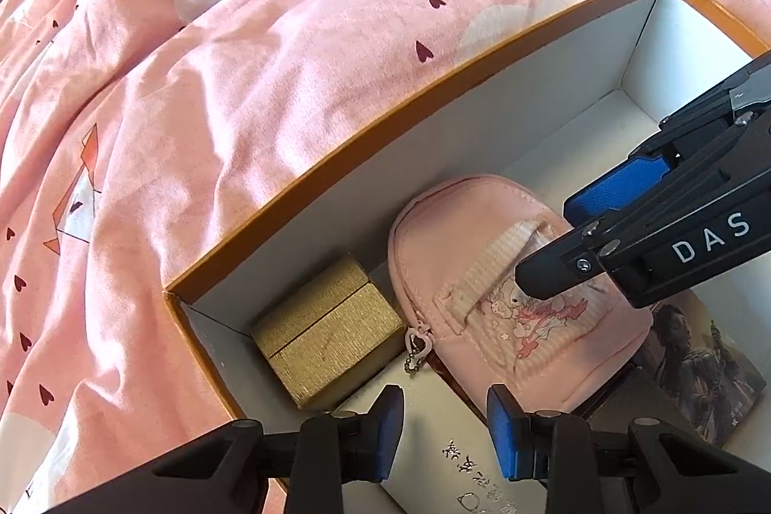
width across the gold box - 5.6cm
